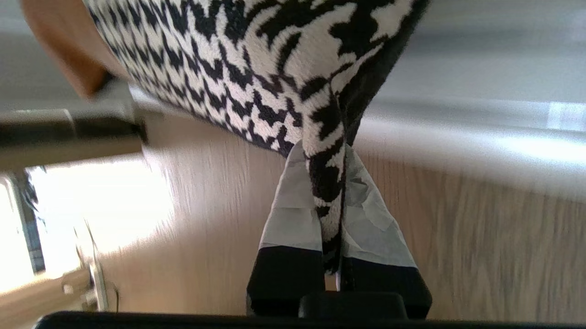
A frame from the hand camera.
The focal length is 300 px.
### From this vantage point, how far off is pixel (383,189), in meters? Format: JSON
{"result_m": 0.298}

